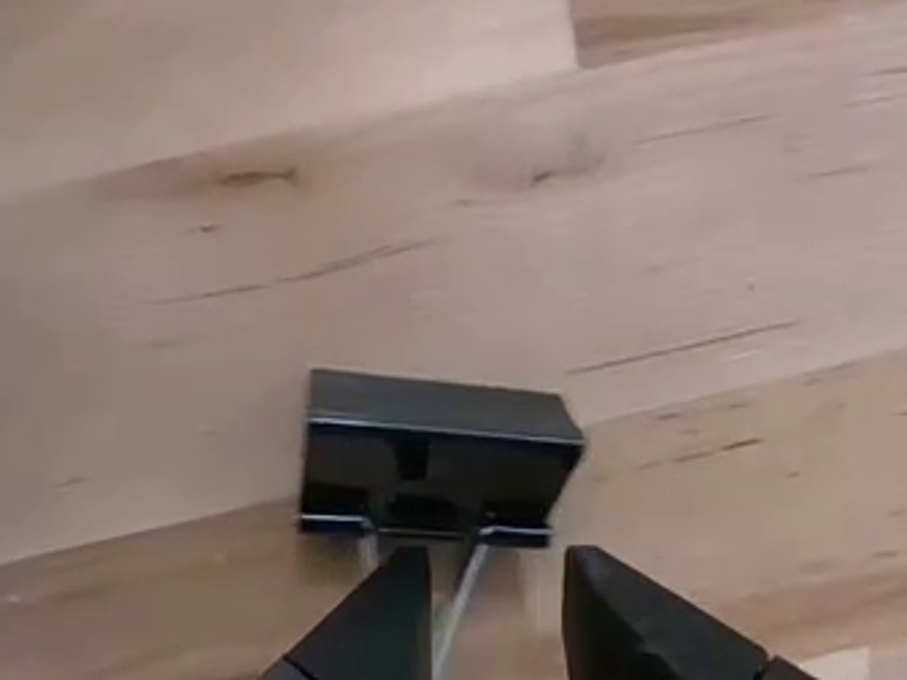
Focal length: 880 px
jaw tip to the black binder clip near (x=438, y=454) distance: 2 cm
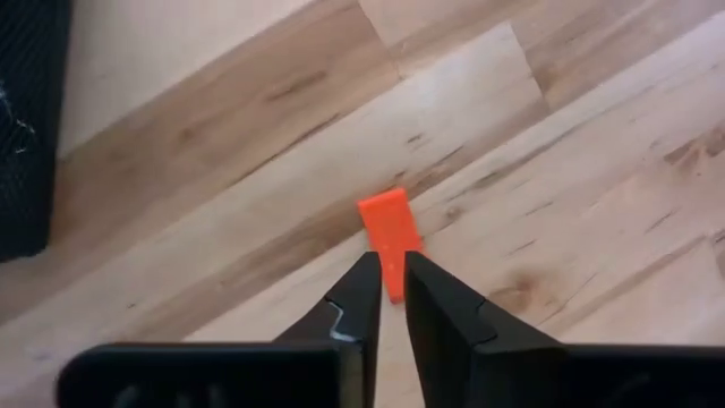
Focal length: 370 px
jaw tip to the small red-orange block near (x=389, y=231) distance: 5 cm
